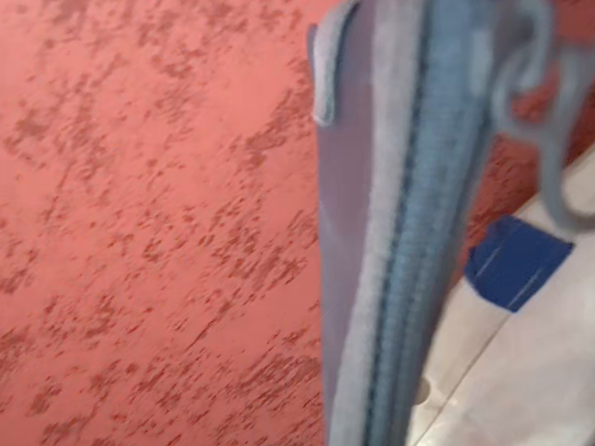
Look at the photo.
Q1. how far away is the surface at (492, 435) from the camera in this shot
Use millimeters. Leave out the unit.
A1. 253

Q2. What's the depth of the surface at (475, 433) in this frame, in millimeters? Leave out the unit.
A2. 251

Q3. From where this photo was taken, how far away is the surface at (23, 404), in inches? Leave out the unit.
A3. 16.4

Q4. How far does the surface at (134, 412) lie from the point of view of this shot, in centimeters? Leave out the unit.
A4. 44.0

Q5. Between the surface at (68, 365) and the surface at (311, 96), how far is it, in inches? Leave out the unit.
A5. 10.5

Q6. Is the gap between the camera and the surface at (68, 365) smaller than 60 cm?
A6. yes

